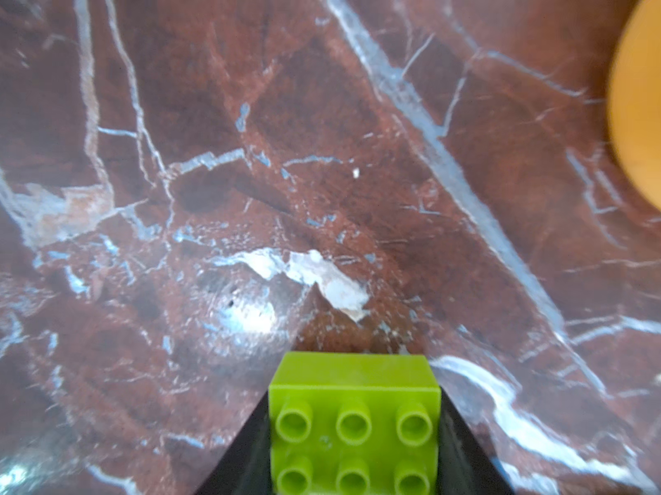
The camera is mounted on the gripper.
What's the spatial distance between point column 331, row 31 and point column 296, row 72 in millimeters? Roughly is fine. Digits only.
15
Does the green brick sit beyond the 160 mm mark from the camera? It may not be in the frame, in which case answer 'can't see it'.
No
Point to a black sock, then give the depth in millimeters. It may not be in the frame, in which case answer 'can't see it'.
can't see it
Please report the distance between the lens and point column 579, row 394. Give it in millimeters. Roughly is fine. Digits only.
96
